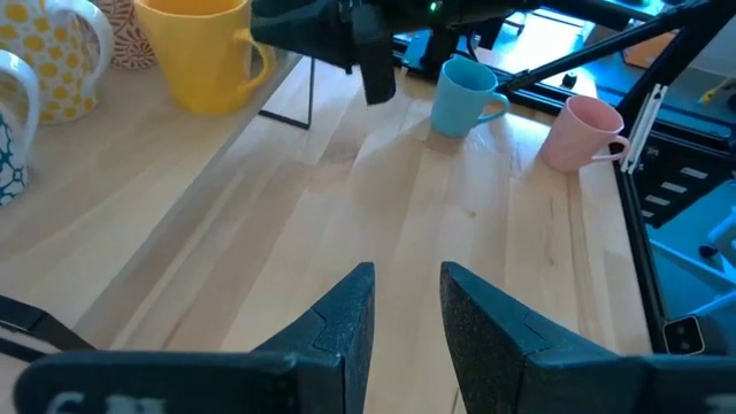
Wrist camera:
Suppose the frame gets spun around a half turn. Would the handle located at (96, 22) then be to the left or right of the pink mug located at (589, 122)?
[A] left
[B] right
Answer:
[B]
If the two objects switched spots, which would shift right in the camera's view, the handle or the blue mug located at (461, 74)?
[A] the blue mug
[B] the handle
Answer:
[B]
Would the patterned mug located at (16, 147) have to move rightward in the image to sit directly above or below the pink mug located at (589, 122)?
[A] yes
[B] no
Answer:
[A]
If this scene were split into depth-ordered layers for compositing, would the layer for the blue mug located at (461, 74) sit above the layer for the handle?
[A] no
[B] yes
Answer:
[A]
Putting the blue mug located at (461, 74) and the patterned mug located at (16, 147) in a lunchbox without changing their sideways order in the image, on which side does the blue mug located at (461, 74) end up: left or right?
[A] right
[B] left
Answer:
[A]
